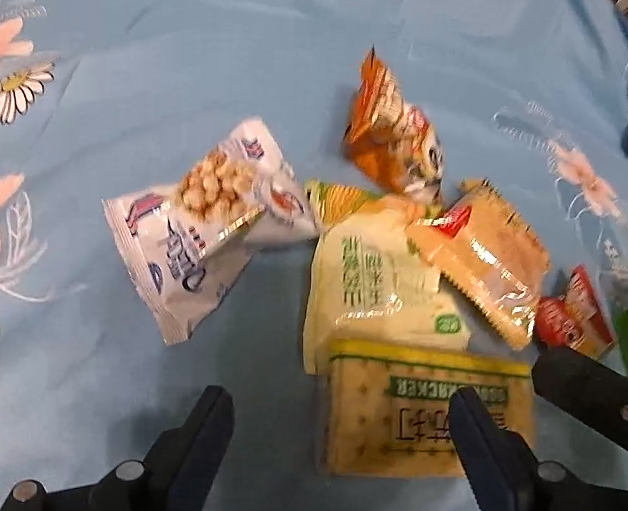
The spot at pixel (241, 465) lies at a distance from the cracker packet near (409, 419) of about 65 mm.
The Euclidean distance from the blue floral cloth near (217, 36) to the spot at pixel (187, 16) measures 48 mm.
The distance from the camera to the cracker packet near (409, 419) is 135 mm.
